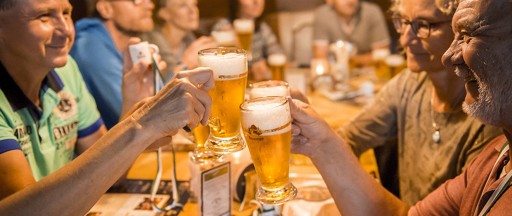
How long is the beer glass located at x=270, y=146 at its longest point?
roughly 0.159 m
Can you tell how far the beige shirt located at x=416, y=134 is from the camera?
roughly 1.070 m
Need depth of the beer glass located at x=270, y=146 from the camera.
roughly 0.658 m
